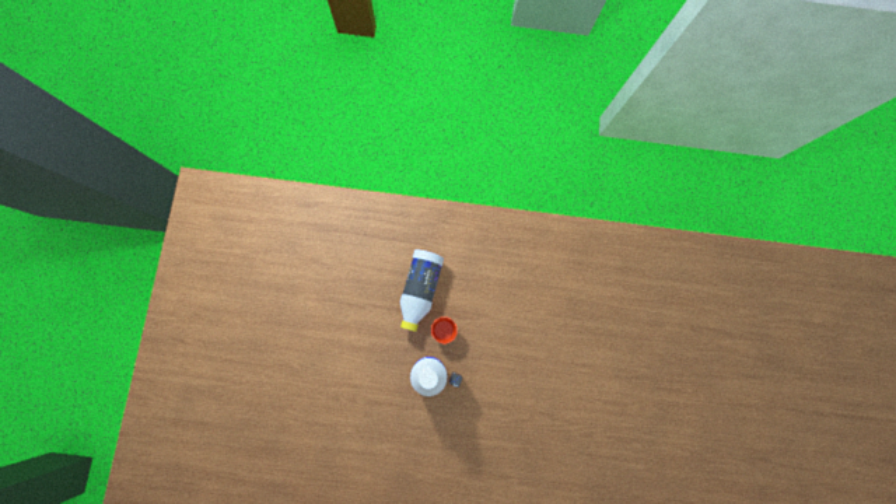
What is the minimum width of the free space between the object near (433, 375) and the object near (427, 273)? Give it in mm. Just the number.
50

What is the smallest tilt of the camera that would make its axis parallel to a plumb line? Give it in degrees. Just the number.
10

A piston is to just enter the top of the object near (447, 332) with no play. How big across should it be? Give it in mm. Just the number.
46

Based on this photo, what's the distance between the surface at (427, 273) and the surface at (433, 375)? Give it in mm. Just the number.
193

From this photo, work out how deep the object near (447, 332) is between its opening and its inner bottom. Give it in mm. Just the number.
36

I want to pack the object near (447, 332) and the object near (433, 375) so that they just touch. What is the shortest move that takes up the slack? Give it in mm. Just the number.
29

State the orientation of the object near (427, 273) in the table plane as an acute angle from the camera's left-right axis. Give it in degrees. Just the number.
75

